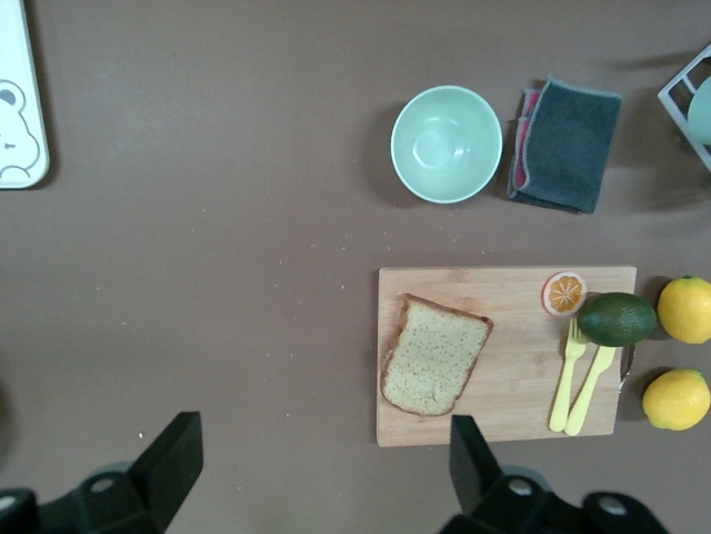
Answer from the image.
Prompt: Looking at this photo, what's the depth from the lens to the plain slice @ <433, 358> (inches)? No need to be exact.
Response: 21 in

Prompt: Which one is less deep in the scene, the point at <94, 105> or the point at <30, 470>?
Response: the point at <94, 105>

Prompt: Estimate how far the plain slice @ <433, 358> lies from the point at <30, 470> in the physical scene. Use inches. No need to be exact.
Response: 21 in

